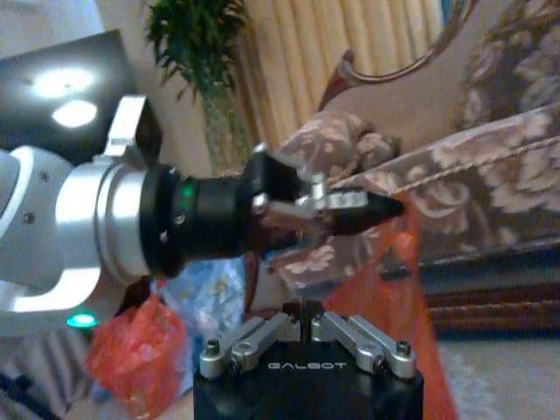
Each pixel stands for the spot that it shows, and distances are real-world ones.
The spot at [281, 71] and the spot at [249, 47]: distance? Answer: about 0.35 m
depth from camera for the spot at [249, 47] Answer: about 2.60 m
Tell me the distance between the camera and the spot at [483, 352]. Answer: about 0.81 m
For the spot at [458, 354] and the spot at [271, 97], which is farther from the camera? Answer: the spot at [271, 97]
Report the depth value at the spot at [184, 334]. Answer: about 1.20 m
Find the depth of the spot at [281, 71]. Answer: about 2.53 m
What is the distance between the camera and the spot at [447, 273]? Answer: about 0.82 m
